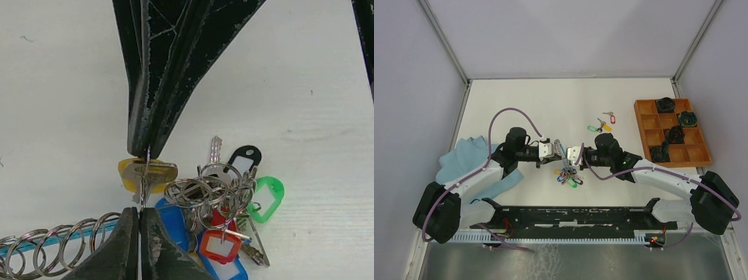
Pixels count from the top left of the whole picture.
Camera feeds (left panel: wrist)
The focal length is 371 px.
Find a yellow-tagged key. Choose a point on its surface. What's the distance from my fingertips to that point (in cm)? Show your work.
Where the fingertips would meet: pixel (140, 215), depth ≈ 14.9 cm
Yellow-tagged key: pixel (149, 175), depth ≈ 15.7 cm
Forward = object depth - fingertip depth = 15.7 - 14.9 = 0.8 cm
Right of the fingertips ≈ 0.4 cm
Down from the fingertips ≈ -1.6 cm
Straight-line distance = √(forward² + right² + down²) = √(0.8² + 0.4² + (-1.6)²) = 1.8 cm
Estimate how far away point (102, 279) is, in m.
0.08
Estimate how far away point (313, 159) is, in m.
0.27
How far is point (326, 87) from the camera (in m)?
0.29
